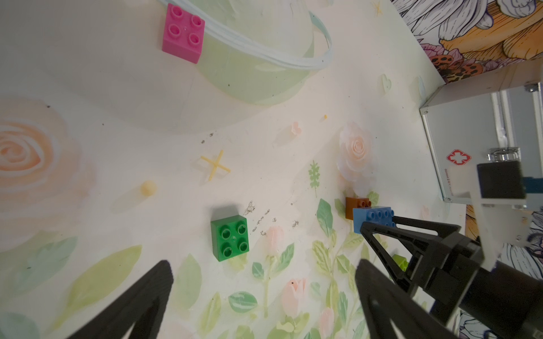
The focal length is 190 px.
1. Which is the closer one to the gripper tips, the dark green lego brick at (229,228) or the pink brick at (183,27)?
dark green lego brick
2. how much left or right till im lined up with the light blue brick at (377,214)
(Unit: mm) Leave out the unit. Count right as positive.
154
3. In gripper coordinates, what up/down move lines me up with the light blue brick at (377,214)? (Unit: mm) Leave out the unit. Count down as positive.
88
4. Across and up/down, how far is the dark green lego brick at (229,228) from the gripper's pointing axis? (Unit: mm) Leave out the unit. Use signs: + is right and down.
-34, 43
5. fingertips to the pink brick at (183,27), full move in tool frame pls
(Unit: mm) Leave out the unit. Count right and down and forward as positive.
-72, -113, 138
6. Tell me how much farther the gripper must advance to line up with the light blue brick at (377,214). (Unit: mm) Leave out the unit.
141
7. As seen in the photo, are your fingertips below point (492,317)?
no
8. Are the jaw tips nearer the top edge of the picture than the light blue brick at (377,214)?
no
